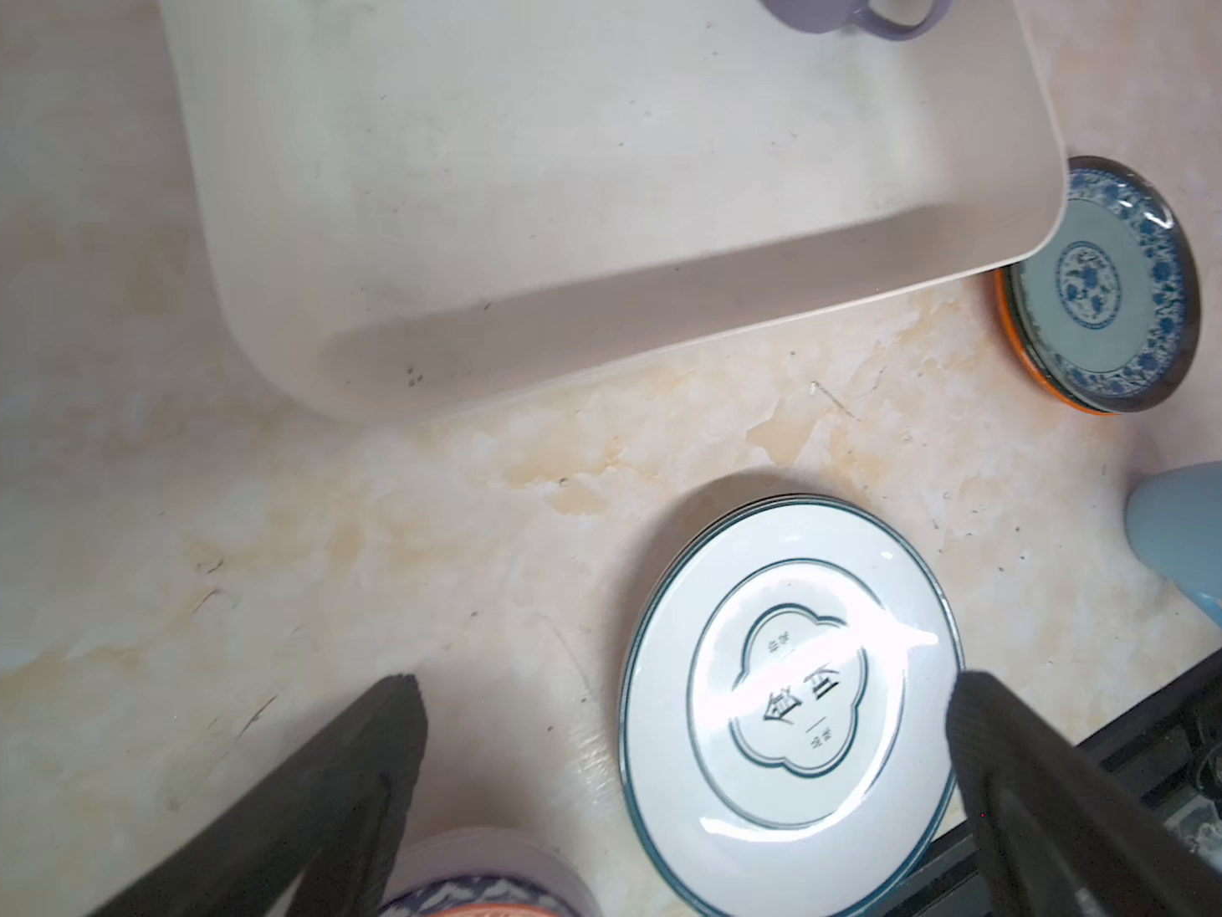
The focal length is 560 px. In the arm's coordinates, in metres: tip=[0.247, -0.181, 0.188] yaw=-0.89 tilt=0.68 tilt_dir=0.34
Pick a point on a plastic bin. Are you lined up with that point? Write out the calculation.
Plastic bin: pixel (478, 174)
Going straight down, the gripper lands at: (572, 580)
Gap right in the image ≈ -0.050 m
Gap up in the image ≈ 0.180 m
Image right, in the arm's axes = (cos(yaw), sin(yaw)) = (cos(-0.89), sin(-0.89)) = (0.629, -0.777)
Image up, in the arm's axes = (-sin(yaw), cos(yaw)) = (0.777, 0.629)
Move = gap right * image right + gap up * image up = -0.050 * (0.629, -0.777) + 0.180 * (0.777, 0.629) = (0.108, 0.152) m
Target = tip + move = (0.247, -0.181) + (0.108, 0.152) = (0.355, -0.029) m
Length of the move = sqrt(0.108^2 + 0.152^2) = 0.186 m
Lined up (within 0.02 m)? 0.186 >= 0.02, so no
